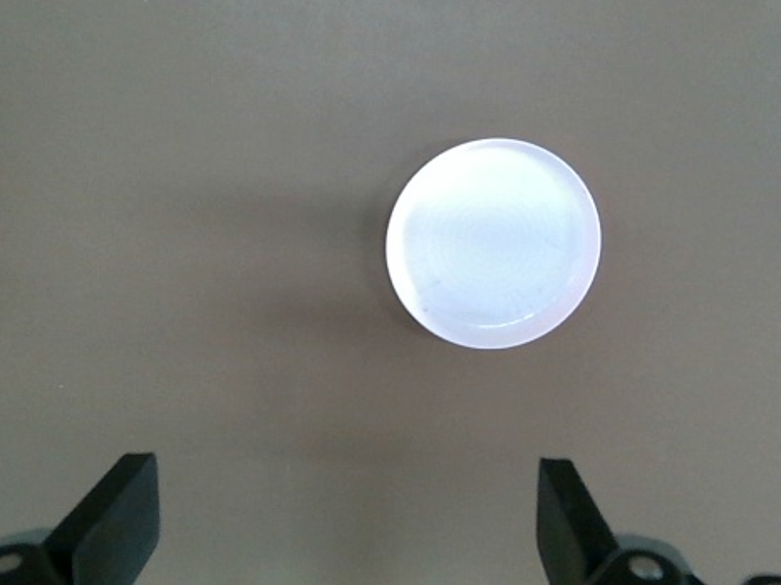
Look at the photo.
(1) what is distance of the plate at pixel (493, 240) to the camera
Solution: Around 0.569 m
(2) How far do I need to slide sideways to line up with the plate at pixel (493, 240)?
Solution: Right by 0.100 m
